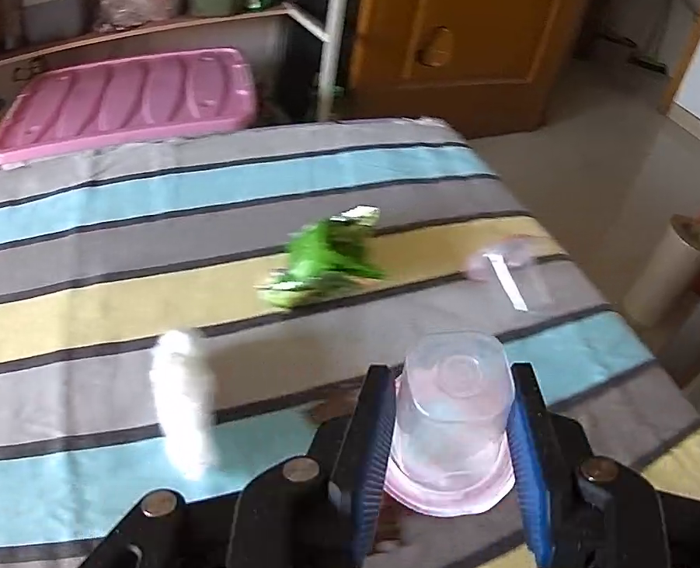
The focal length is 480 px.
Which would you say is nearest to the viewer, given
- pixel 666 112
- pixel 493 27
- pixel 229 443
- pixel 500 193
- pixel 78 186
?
pixel 229 443

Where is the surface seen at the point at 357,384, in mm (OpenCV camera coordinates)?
(3, 50, 235)

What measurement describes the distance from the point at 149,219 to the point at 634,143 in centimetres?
196.5

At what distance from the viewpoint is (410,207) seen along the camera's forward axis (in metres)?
0.34

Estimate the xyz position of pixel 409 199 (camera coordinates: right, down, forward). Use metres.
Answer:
(0.042, -0.061, 0.343)

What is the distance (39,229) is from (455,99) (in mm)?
1245

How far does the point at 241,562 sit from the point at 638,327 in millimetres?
1114

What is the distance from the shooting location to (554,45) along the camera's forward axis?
1.30 meters

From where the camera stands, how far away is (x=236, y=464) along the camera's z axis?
0.656ft

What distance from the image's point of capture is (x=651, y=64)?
8.487 ft

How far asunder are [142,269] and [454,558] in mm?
229

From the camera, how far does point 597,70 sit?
2.32 metres

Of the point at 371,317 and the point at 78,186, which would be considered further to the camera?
the point at 78,186

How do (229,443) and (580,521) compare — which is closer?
(580,521)

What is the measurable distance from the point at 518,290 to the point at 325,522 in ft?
0.79

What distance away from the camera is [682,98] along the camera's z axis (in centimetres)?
190.4

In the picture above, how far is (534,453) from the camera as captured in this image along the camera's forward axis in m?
0.08

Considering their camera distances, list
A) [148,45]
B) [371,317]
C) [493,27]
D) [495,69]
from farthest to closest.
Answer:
1. [495,69]
2. [493,27]
3. [148,45]
4. [371,317]

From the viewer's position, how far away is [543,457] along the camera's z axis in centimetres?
7.9

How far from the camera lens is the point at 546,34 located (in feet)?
4.10

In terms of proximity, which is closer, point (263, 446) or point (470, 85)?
point (263, 446)

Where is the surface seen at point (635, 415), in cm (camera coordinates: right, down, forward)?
(15.5, 7.7, 22.6)

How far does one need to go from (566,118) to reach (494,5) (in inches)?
31.40
